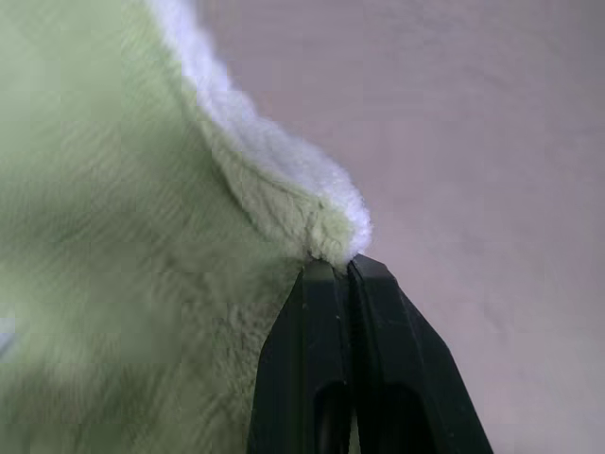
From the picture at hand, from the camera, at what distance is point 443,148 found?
5.28 inches

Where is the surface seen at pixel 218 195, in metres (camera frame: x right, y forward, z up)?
(-0.022, 0.099, 0.009)

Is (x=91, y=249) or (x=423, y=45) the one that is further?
(x=423, y=45)

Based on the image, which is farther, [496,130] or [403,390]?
[496,130]

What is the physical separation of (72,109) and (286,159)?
0.216ft

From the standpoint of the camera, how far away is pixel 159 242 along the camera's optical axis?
9.4cm

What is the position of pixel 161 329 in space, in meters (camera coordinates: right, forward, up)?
(-0.033, 0.085, -0.023)

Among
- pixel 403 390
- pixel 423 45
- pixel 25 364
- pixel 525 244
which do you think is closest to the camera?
pixel 403 390

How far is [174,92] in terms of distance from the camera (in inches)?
4.25

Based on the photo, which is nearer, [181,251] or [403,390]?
[403,390]

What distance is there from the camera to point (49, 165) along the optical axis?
0.10 meters

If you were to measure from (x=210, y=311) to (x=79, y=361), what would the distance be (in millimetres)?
31

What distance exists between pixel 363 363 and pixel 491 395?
0.168 feet

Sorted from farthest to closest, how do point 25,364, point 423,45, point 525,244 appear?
point 423,45
point 525,244
point 25,364

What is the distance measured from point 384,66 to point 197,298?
4.66 inches

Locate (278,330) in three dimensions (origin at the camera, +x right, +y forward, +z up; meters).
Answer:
(-0.005, 0.070, -0.019)

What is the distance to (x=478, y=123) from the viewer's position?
0.14 meters

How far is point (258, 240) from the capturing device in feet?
0.31

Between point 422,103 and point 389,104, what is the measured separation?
0.01 meters

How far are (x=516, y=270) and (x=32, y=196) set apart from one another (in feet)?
0.46

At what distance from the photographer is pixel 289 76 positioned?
139 millimetres

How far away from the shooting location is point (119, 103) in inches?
4.27

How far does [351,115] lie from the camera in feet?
0.44
